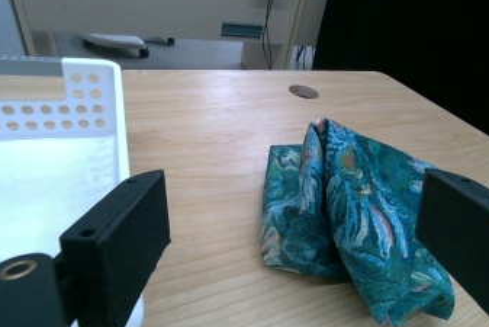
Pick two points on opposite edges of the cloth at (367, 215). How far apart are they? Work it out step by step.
True size ≈ 10.9 cm
Endpoints: (339, 278), (396, 150)
Apparent size = √((396 - 339)² + (278 - 150)²) = 140 px
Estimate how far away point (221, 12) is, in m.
1.43
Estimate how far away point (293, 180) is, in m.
0.26
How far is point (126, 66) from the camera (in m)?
1.81
